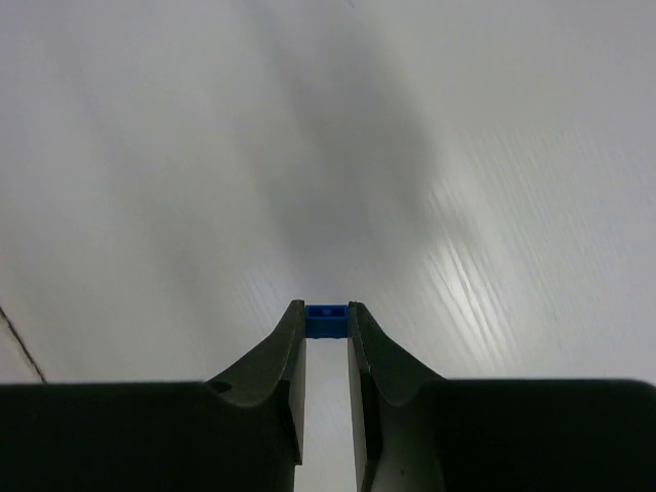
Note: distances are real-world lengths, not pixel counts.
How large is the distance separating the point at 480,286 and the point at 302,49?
173 millimetres

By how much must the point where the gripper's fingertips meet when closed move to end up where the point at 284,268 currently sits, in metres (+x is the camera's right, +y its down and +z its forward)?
(-0.029, -0.011, 0.107)

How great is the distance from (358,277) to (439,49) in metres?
0.14

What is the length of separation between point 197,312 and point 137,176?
9.6cm

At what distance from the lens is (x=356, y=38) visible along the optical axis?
22.7 centimetres

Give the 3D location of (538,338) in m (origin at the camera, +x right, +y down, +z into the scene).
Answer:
(0.122, 0.053, 0.240)

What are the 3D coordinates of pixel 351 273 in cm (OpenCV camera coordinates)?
(1.0, 1.4, 25.0)

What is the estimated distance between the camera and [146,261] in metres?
0.27

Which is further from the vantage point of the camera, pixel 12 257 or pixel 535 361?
pixel 12 257

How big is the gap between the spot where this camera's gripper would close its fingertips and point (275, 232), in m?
0.11

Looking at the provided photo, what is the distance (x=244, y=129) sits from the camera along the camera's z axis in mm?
245

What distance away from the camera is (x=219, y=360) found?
273 mm

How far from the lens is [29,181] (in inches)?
10.72

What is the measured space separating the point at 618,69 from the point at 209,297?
0.27m

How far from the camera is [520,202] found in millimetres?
229

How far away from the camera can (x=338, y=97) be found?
0.23 meters

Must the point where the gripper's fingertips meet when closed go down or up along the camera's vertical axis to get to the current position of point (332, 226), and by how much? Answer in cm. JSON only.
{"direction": "up", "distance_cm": 3.7}

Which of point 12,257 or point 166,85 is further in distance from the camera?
point 12,257

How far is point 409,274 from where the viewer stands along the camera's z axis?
0.24 metres

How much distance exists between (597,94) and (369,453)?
0.23 meters

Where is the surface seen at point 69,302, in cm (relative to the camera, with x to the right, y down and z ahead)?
(-18.9, 3.7, 28.3)

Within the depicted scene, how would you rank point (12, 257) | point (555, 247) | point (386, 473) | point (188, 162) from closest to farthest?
point (386, 473), point (555, 247), point (188, 162), point (12, 257)

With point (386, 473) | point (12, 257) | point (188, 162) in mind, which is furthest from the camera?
point (12, 257)

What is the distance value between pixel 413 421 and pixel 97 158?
0.28 meters

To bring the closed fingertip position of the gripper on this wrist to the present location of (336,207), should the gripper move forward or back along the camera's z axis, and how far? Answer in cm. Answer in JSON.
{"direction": "forward", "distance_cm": 9.6}

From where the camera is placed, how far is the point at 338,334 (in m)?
0.14

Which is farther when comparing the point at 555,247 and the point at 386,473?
the point at 555,247
